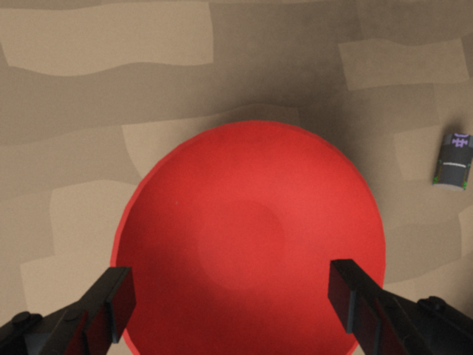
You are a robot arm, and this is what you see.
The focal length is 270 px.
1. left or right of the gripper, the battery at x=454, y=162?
Right, as far as I can tell.
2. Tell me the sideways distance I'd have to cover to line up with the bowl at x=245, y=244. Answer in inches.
My estimate is 0.5 inches right.
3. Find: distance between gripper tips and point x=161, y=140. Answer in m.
0.135 metres, roughly.
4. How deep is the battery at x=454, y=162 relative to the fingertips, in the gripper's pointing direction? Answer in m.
Close to 0.140 metres.
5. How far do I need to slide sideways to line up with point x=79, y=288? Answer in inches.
Close to 4.4 inches left.
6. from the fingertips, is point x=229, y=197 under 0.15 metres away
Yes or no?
Yes.
